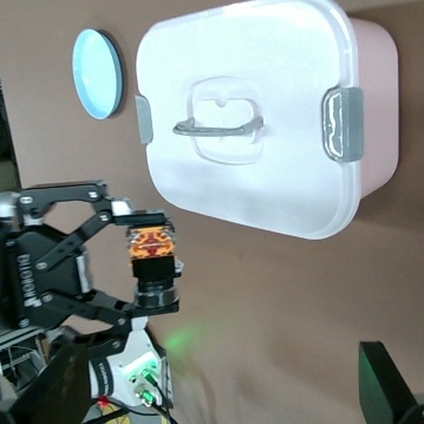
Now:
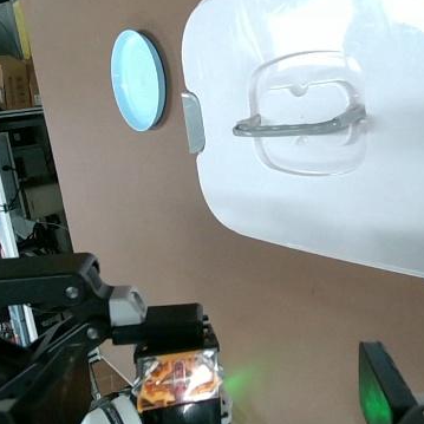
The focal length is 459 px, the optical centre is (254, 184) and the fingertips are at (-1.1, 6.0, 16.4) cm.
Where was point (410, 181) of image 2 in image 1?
[289, 171]
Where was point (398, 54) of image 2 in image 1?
[282, 86]
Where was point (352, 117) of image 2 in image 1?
[255, 125]
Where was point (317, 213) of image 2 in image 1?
[232, 191]
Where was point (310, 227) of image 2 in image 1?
[228, 201]
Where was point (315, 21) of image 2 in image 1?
[232, 56]
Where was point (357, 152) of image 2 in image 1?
[258, 150]
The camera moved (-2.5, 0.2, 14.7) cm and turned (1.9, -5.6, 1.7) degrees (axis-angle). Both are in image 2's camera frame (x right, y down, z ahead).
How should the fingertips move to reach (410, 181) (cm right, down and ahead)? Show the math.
Same point in image 1: (289, 171)
Lens distortion: small
With the camera's turn undone = (289, 171) rotated by (-1.9, 5.6, -1.7) degrees = (334, 184)
Disparity in x = 334 − 410 = -76 px
Pixels from centre = 334 − 254 = 80 px
Depth = (focal length × move right − pixels from centre × move ahead) ÷ disparity = (459 × (-2.5) − 80 × 14.7) ÷ (-76) = (-1147.5 − 1176) ÷ (-76) = -2323.5 ÷ (-76) = 30.6 cm
Right of the camera = (x − centre x) × depth ÷ focal length = (410 − 254) × 30.6 ÷ 459 = 10.4 cm
Down from the camera = (y − centre y) × depth ÷ focal length = (181 − 184) × 30.6 ÷ 459 = -0.2 cm
From the fingertips = (right, down, depth) − fingertips = (10.4, -0.2, 30.6) − (-1.1, 6.0, 16.4) = (11.5, -6.2, 14.2) cm
Between the fingers? no
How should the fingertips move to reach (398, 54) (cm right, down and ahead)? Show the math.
Same point in image 1: (282, 86)
Lens distortion: small
With the camera's turn undone = (282, 86) rotated by (-1.9, 5.6, -1.7) degrees = (324, 99)
Disparity in x = 324 − 398 = -74 px
Pixels from centre = 324 − 254 = 70 px
Depth = (focal length × move right − pixels from centre × move ahead) ÷ disparity = (459 × (-2.5) − 70 × 14.7) ÷ (-74) = (-1147.5 − 1029) ÷ (-74) = -2176.5 ÷ (-74) = 29.4 cm
Right of the camera = (x − centre x) × depth ÷ focal length = (398 − 254) × 29.4 ÷ 459 = 9.2 cm
Down from the camera = (y − centre y) × depth ÷ focal length = (54 − 184) × 29.4 ÷ 459 = -8.3 cm
From the fingertips = (right, down, depth) − fingertips = (9.2, -8.3, 29.4) − (-1.1, 6.0, 16.4) = (10.3, -14.3, 13.0) cm
Between the fingers? no
